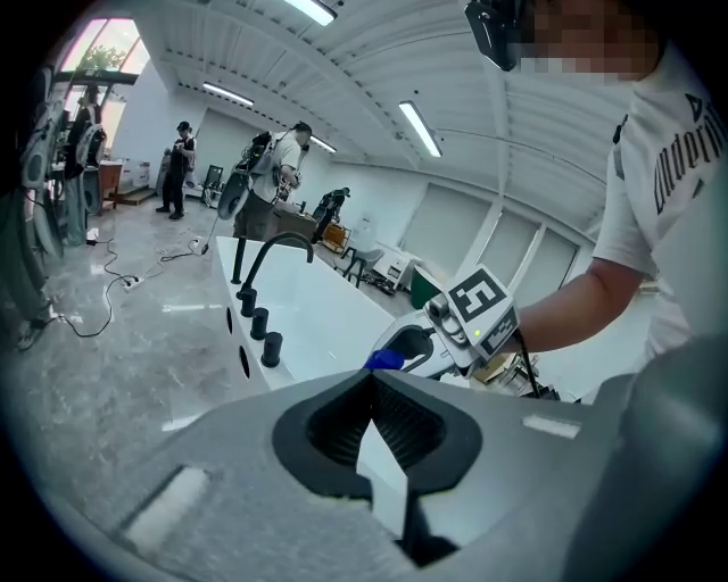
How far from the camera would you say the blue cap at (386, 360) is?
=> 20.3 centimetres.
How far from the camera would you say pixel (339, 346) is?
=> 112.0 centimetres.
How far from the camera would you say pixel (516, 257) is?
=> 265.1 centimetres.
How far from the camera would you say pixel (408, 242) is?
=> 397.9 centimetres.
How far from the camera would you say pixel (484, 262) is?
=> 305.4 centimetres.
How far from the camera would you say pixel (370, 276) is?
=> 343.3 centimetres.
